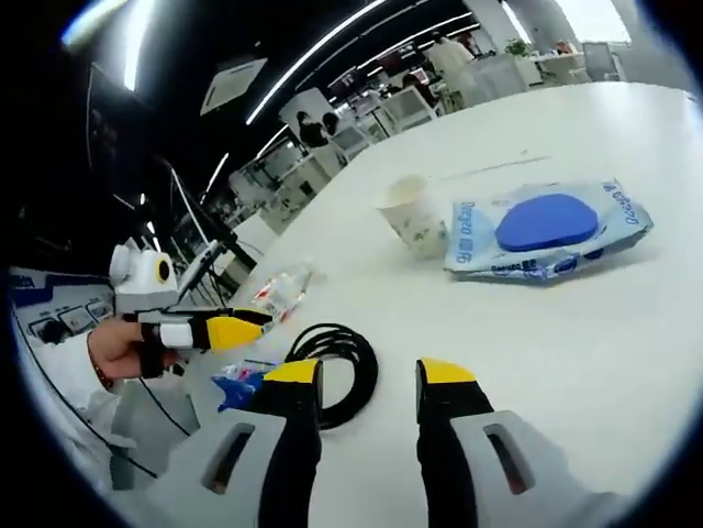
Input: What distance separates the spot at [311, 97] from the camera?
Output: 444.2 cm
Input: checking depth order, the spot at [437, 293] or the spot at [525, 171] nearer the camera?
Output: the spot at [437, 293]
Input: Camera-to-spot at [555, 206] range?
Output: 17.4 cm
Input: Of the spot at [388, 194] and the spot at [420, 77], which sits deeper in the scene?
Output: the spot at [420, 77]
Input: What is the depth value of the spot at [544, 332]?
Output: 12.7 cm
